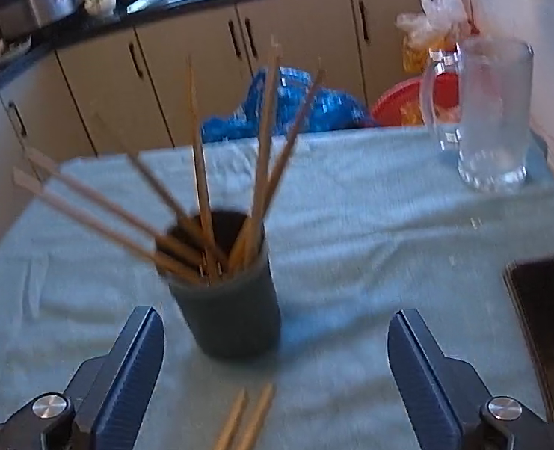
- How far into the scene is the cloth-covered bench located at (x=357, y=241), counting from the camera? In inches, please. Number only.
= 17.3
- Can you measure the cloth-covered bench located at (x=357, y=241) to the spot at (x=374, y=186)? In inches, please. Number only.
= 3.7
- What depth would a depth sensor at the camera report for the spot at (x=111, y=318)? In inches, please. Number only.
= 16.4
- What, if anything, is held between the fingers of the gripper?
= Nothing is held.
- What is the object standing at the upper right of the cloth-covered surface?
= A clear mug with a handle.
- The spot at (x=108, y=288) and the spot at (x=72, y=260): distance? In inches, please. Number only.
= 3.3
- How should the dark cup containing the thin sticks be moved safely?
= Grip the cup around its body and keep it upright so that the sticks do not fall out.
